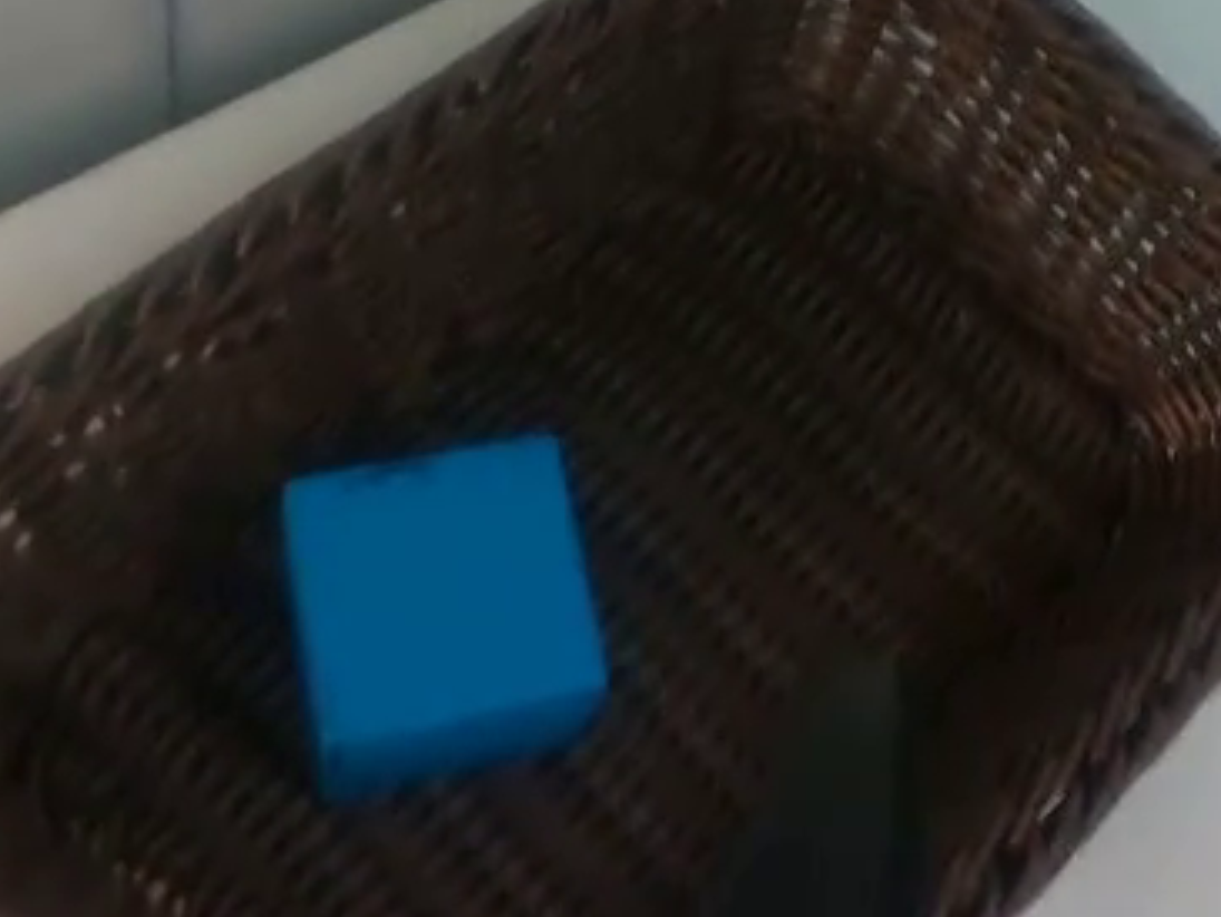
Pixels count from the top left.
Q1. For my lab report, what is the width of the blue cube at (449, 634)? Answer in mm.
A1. Maybe 51 millimetres.

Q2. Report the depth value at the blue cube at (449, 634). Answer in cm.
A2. The depth is 36.1 centimetres.

